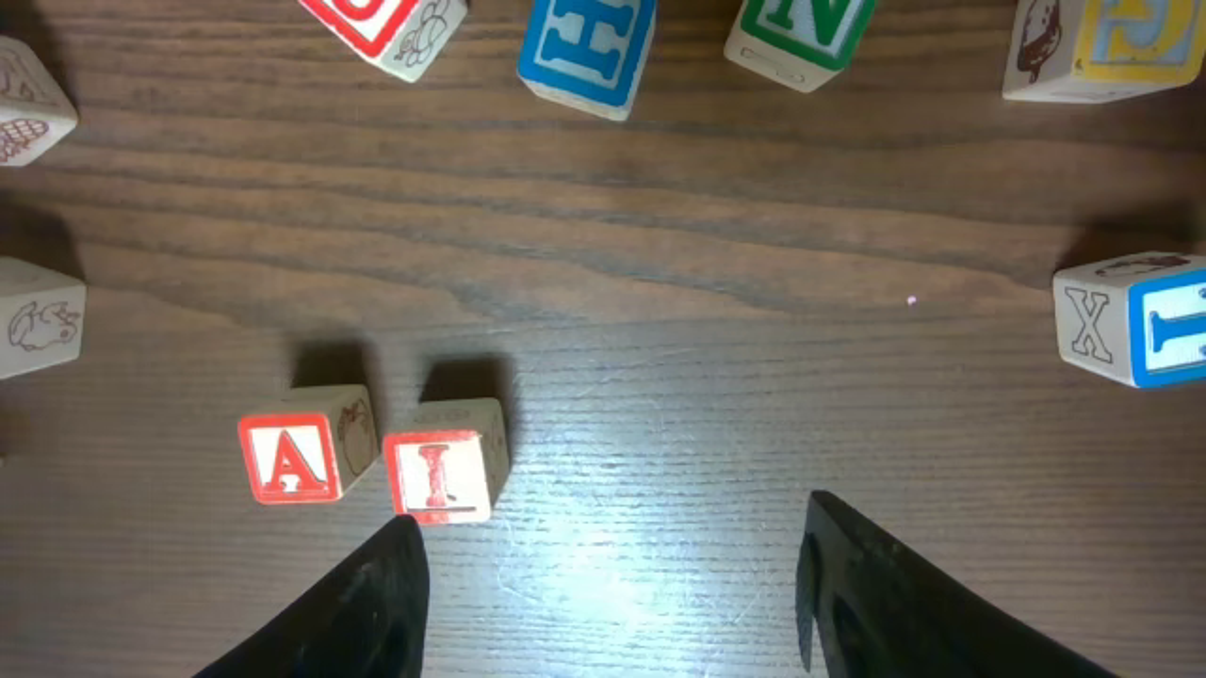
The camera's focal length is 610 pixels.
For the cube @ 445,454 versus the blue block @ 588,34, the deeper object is the cube.
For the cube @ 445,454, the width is 3.8 cm.
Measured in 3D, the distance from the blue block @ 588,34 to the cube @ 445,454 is 12.4 cm.
